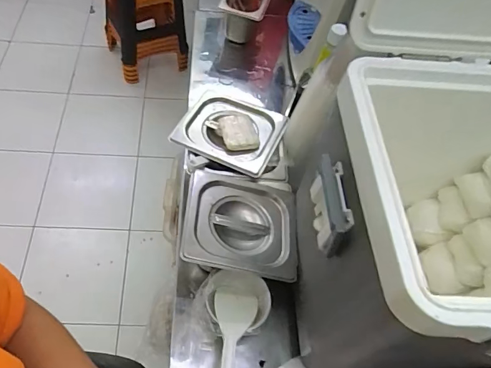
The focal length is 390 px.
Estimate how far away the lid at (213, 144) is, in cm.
72.9
